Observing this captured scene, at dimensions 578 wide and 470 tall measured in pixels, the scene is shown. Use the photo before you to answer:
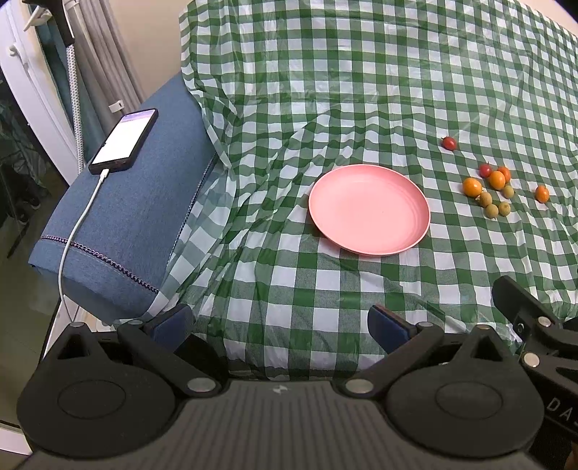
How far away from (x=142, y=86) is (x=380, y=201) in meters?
1.037

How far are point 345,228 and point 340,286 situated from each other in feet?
0.318

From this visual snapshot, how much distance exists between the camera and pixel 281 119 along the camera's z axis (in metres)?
0.590

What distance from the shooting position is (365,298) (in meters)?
0.340

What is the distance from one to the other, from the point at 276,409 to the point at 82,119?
3.112 feet

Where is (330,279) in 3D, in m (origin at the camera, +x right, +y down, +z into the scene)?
(0.067, 0.054, 0.363)

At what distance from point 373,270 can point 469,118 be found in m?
0.490

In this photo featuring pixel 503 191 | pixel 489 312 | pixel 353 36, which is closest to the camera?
pixel 489 312

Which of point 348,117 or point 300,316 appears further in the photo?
point 348,117

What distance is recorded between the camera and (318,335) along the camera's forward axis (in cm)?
32.1

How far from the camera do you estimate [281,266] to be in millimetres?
382

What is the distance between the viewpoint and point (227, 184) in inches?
17.41

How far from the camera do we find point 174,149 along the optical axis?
387 mm

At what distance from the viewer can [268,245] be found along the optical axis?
15.92 inches

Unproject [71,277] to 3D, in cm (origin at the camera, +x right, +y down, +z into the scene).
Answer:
(-23.3, 4.0, 22.9)

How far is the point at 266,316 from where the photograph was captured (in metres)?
0.340

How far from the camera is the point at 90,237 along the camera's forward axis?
255mm

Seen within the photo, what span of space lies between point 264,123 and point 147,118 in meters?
0.285

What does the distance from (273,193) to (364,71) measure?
1.371 feet

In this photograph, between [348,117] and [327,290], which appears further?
[348,117]

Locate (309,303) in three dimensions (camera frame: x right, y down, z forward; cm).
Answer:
(3.7, 8.2, 34.6)

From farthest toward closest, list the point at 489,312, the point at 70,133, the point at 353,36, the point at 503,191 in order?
the point at 70,133, the point at 353,36, the point at 503,191, the point at 489,312
